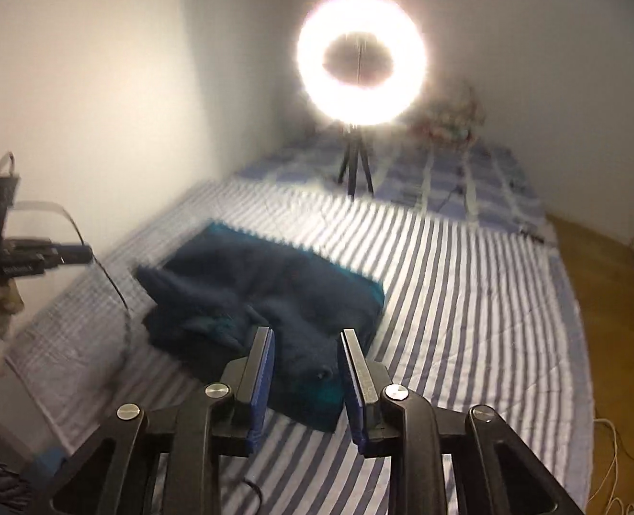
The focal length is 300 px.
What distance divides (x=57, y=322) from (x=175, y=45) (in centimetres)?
72.6

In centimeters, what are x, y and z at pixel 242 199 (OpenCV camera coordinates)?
(-19.0, -14.8, 73.7)

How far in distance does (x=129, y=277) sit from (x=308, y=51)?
61.2 cm

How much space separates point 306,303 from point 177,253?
0.219 m

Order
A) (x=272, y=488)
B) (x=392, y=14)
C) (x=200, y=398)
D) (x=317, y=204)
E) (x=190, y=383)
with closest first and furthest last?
(x=200, y=398)
(x=272, y=488)
(x=190, y=383)
(x=392, y=14)
(x=317, y=204)

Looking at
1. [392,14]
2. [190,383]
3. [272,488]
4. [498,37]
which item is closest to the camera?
[272,488]

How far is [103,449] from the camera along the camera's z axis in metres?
0.049

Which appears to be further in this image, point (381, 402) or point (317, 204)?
point (317, 204)

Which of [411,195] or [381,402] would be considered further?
[411,195]

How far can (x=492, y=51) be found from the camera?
3.413 ft

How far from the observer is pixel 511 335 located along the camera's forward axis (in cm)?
38.9

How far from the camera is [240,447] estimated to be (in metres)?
0.068

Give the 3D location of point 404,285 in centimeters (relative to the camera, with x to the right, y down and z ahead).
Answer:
(15.1, 4.7, 49.6)

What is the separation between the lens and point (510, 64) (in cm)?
103.7

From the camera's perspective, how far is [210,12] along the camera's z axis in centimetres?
61.4

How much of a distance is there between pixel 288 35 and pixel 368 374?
1288 millimetres

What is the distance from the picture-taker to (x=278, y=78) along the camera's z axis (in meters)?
0.998

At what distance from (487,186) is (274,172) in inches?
27.92

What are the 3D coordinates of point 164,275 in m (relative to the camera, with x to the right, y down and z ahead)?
(-0.215, 0.027, 0.381)

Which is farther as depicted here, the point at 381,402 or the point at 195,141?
the point at 195,141

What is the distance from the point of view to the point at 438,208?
0.725 metres

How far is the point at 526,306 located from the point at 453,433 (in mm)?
502

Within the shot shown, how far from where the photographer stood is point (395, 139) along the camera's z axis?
1135 mm
